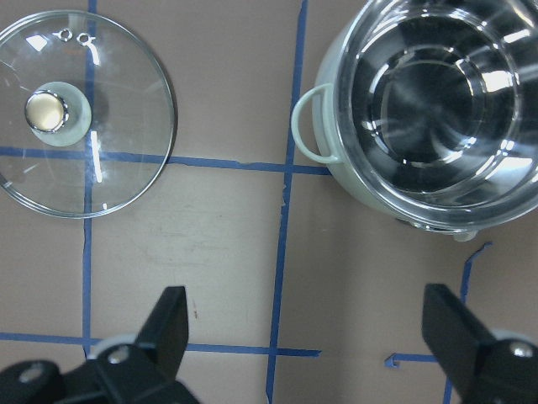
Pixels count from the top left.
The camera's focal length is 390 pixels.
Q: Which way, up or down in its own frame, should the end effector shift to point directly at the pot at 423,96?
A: Move the gripper up.
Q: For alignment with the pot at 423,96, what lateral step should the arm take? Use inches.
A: 5.5 in right, more or less.
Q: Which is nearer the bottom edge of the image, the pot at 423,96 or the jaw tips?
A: The jaw tips are nearer the bottom of the image than the pot at 423,96.
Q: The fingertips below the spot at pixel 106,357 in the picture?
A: No.
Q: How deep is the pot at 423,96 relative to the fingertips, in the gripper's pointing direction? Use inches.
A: Something like 11.6 in.
